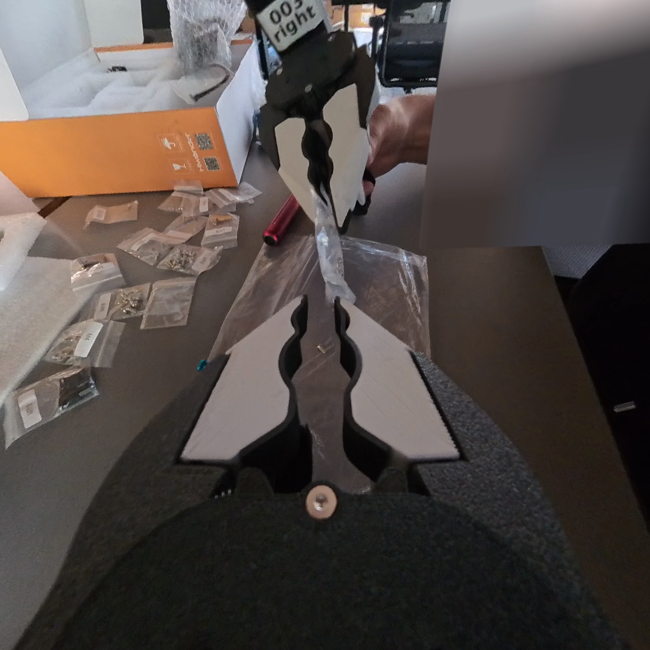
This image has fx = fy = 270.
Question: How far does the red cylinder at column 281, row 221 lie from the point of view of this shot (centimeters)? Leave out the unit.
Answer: 29.6

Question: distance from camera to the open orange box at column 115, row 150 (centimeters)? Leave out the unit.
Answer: 32.2

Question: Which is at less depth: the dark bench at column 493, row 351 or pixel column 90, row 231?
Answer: dark bench at column 493, row 351

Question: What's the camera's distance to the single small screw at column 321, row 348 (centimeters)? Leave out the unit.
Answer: 22.4

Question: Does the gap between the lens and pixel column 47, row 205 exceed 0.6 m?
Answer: No

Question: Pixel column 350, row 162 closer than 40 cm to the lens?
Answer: Yes

